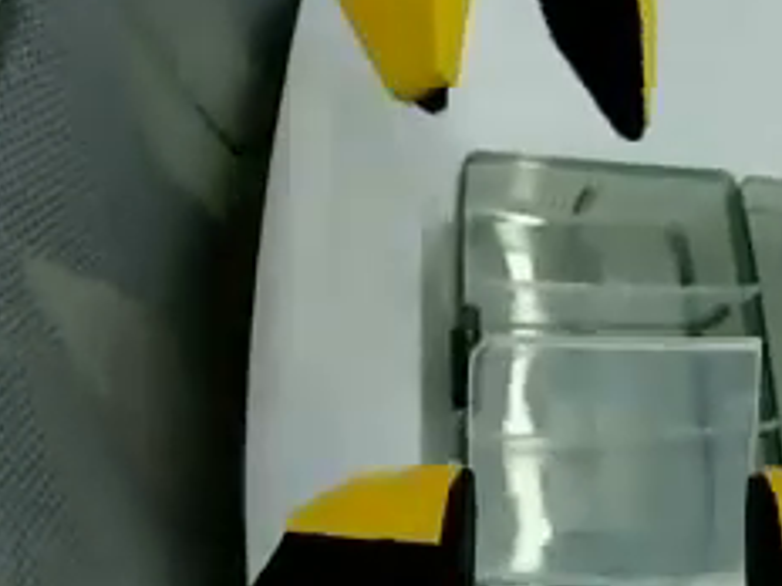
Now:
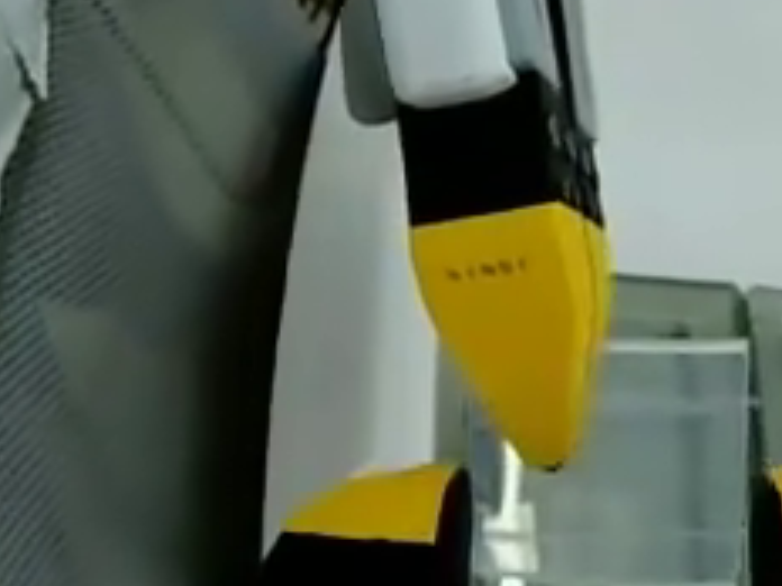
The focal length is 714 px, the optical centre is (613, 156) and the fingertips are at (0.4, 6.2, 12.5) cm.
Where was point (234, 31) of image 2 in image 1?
out of view
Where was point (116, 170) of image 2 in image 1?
[94, 100]
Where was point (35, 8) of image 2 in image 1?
out of view
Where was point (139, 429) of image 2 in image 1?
[121, 377]
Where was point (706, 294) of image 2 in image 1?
[697, 184]
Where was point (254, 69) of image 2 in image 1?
[241, 11]
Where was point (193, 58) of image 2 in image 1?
out of view
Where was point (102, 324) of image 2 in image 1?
[82, 261]
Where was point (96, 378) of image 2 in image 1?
[75, 318]
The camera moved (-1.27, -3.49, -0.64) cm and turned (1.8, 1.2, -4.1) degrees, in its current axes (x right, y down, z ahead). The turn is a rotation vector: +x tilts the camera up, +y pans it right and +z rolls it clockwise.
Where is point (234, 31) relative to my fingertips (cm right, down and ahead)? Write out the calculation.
Same point in image 1: out of view, so can't triangulate
Depth by eye ≈ 28.4 cm
Right of the camera ≈ -16.9 cm
Down from the camera ≈ -5.6 cm
From the fingertips = (right, down, depth) − fingertips = (-16.9, -5.6, 28.4) − (0.4, 6.2, 12.5) = (-17.3, -11.8, 15.9) cm
Would the fingertips close on that exact spot? no
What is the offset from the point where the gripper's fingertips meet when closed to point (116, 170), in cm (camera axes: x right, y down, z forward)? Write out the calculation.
Same point in image 1: (94, 100)
Lens distortion: too large to triangulate
Depth by eye ≈ 21.5 cm
Right of the camera ≈ -18.1 cm
Down from the camera ≈ 0.5 cm
From the fingertips = (right, down, depth) − fingertips = (-18.1, 0.5, 21.5) − (0.4, 6.2, 12.5) = (-18.5, -5.7, 9.0) cm
Would the fingertips close on that exact spot? no
